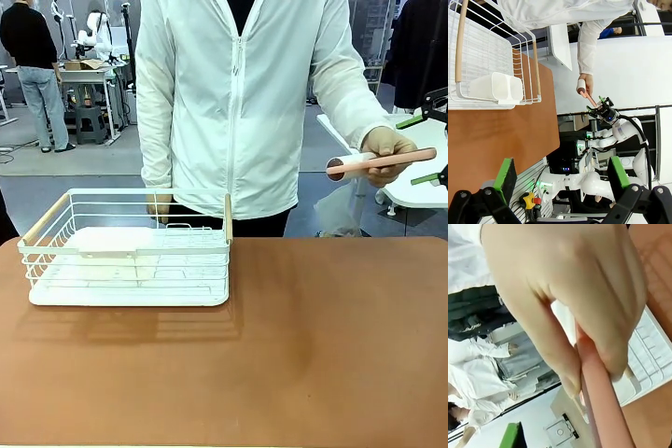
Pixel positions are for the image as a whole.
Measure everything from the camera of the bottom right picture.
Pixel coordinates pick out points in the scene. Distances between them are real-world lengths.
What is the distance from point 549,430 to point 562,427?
122 millimetres

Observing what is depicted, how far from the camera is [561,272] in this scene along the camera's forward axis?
0.16 m

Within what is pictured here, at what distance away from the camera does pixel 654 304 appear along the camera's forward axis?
551mm

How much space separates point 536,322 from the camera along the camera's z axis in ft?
0.59

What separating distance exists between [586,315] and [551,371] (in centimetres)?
201.3

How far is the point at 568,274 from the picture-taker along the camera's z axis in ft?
0.52

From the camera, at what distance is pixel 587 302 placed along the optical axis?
0.16 m

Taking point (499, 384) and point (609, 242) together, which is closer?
point (609, 242)

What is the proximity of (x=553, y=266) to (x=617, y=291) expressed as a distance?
0.150 ft

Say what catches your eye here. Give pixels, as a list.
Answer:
- pink handle (594, 381)

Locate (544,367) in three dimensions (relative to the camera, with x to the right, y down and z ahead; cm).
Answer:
(-11.3, 22.9, 199.4)

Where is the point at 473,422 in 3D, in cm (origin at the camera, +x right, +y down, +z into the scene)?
(-71.5, 67.4, 201.4)

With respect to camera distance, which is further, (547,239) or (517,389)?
(517,389)

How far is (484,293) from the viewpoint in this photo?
228.8 cm

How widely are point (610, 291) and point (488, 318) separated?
2.41 meters

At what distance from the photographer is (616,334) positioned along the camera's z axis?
17.1 centimetres

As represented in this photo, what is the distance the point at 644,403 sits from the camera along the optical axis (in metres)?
0.75

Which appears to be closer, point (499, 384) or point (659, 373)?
point (659, 373)
